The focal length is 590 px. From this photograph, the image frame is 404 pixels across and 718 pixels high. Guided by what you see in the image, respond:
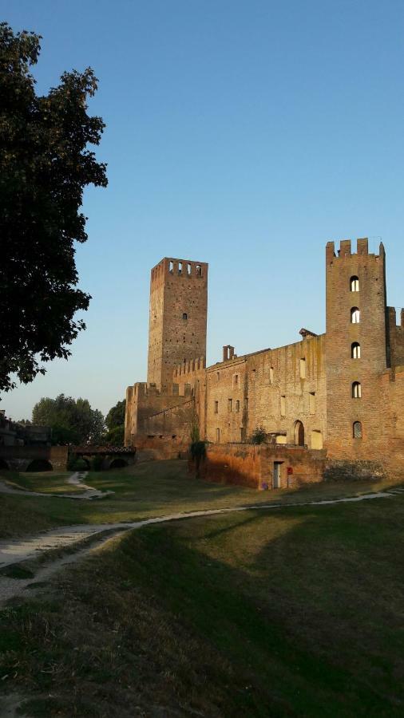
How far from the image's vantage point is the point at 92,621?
788 centimetres

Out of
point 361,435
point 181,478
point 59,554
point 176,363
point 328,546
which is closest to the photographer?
point 59,554

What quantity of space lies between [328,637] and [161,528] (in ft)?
22.1

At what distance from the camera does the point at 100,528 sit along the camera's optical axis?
55.2 feet

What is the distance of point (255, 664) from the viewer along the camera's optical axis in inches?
394

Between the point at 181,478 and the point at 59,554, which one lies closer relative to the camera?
the point at 59,554

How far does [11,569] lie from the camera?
9.48m

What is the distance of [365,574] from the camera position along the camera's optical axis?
16047 millimetres

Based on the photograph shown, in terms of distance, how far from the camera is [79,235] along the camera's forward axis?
1530 cm

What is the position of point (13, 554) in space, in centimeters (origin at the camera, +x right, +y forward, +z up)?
(-364, 1131, -377)

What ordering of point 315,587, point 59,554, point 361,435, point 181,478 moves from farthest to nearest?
point 181,478 → point 361,435 → point 315,587 → point 59,554

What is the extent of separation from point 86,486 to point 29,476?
10.3 meters

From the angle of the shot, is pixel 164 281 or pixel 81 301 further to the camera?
pixel 164 281

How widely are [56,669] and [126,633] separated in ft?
6.67

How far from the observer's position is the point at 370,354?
1271 inches

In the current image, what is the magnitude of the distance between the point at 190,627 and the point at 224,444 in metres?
26.6

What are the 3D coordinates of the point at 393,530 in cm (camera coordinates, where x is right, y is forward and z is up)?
(658, 2017, -592)

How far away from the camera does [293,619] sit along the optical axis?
12898 mm

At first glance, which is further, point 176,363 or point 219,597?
point 176,363

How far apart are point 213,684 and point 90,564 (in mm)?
3738

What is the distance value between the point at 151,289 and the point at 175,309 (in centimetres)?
703

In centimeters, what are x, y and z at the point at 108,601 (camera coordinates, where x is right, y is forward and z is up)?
(-144, 907, -375)

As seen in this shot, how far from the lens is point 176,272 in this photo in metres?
70.6
